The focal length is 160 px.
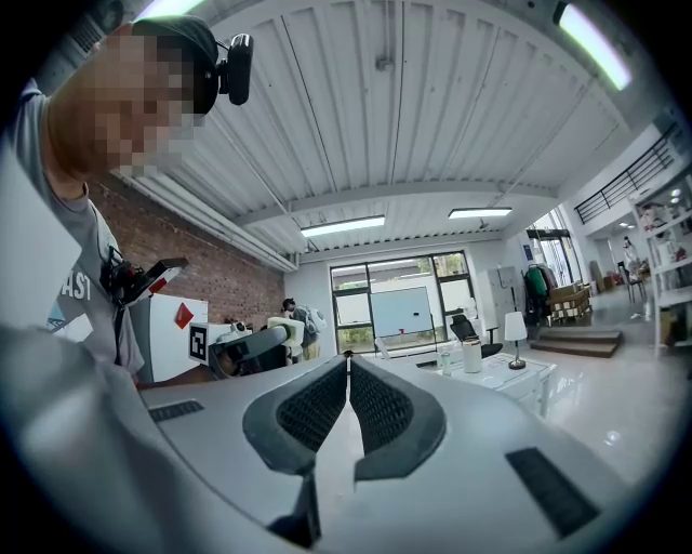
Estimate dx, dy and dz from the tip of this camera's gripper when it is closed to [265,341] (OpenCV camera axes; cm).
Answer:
(-11.1, 4.3, 10.6)

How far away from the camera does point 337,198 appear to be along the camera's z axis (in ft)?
6.527

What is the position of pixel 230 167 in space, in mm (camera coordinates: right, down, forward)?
(-1256, -1167, 1356)

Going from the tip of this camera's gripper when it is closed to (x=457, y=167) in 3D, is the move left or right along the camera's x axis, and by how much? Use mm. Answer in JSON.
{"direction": "right", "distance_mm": 1409}

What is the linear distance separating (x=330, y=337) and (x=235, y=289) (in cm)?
221.2

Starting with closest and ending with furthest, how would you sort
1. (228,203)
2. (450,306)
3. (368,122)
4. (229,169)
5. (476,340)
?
(476,340) → (368,122) → (229,169) → (228,203) → (450,306)

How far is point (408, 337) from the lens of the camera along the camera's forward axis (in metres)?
3.513

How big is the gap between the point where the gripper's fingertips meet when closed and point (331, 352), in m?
3.764

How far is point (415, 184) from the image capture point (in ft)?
6.227

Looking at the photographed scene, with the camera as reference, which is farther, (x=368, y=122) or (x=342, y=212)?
(x=342, y=212)

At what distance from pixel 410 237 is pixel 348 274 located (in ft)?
5.688

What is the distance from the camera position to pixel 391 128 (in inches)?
47.26

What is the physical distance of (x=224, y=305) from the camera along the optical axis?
2.014 metres

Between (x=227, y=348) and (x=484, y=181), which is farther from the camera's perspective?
(x=484, y=181)

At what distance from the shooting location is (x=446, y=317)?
3.500 meters

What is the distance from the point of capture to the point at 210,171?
1314 millimetres

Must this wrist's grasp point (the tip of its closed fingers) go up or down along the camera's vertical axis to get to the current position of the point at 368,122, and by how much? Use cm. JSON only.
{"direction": "up", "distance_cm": 141.9}

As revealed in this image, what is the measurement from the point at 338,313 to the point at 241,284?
2294 mm

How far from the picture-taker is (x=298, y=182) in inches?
70.68

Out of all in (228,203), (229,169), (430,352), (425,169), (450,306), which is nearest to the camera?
(229,169)

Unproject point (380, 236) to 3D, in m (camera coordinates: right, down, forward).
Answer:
(0.712, -0.835, 3.439)

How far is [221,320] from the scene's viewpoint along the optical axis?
1.904 meters

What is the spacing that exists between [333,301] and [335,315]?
34.7cm

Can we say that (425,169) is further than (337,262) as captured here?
No

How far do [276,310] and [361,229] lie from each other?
97.51 inches

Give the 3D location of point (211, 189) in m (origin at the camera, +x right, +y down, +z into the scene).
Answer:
(-1.702, -1.069, 1.564)

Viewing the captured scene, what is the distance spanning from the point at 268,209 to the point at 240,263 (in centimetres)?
107.4
